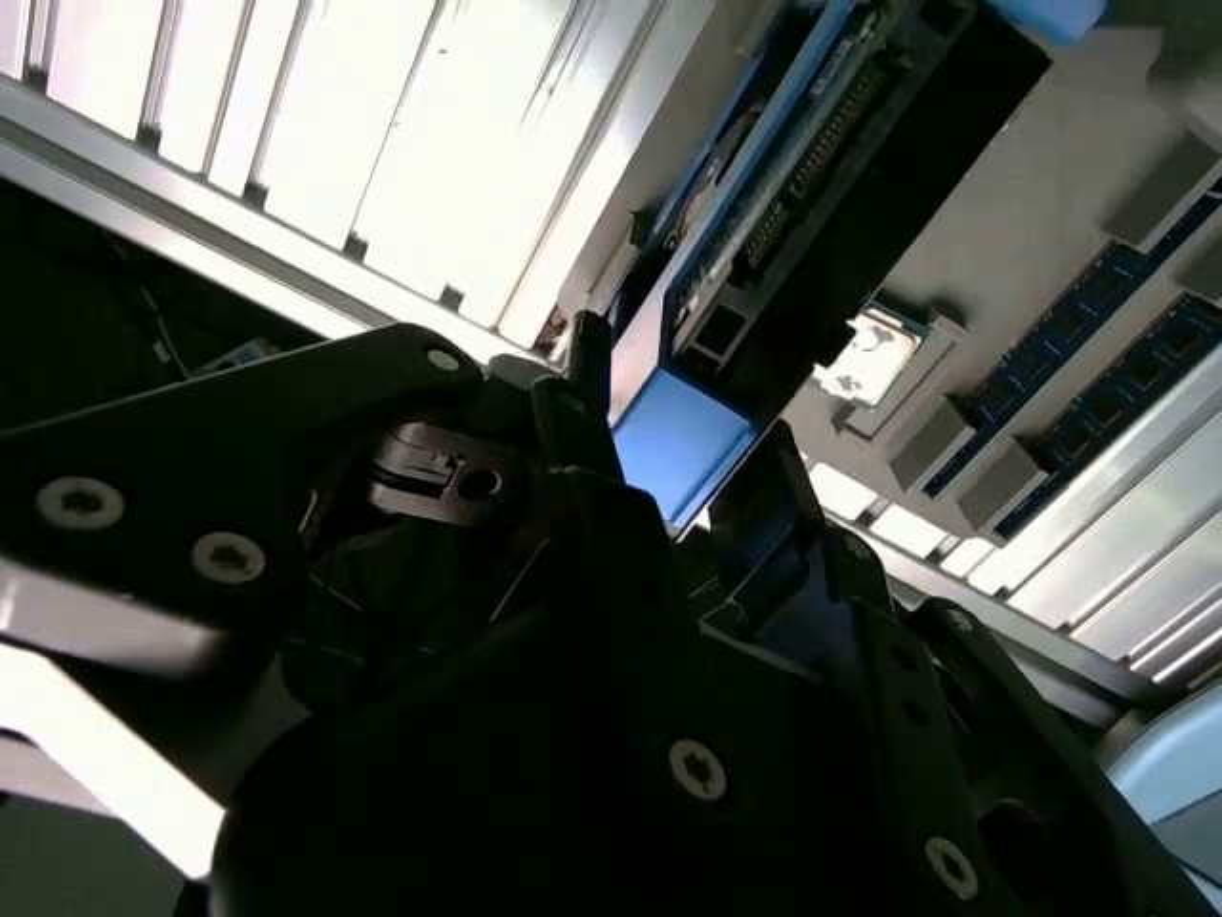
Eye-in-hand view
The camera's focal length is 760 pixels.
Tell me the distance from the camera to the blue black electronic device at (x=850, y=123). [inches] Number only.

4.4

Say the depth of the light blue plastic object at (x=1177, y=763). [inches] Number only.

13.7

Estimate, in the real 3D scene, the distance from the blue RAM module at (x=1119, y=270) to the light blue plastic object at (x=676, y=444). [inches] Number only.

8.0

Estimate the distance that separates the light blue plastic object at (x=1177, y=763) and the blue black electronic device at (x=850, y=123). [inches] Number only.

15.0

